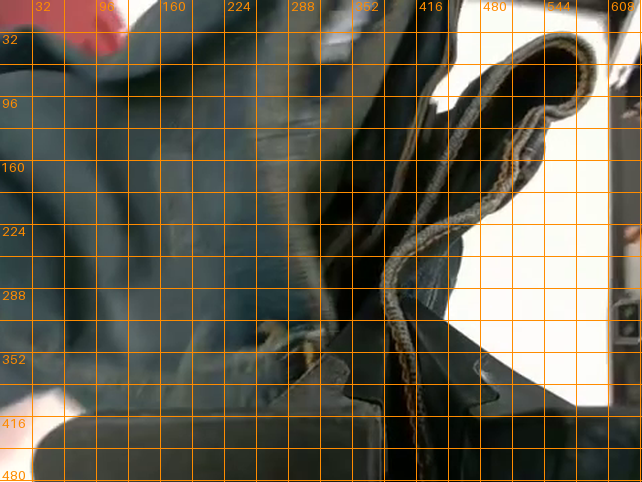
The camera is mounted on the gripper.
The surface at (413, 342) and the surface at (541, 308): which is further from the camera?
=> surface at (541, 308)
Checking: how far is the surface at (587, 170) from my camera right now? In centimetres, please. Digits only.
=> 51.8
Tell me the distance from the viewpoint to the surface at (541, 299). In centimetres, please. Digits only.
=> 47.2
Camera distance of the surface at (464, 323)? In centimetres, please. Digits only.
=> 46.5
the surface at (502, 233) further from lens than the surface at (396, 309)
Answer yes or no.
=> Yes.
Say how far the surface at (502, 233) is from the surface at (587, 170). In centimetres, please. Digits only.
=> 14.8
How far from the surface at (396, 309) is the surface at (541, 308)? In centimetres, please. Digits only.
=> 44.3
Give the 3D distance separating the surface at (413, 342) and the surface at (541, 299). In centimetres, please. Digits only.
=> 45.4
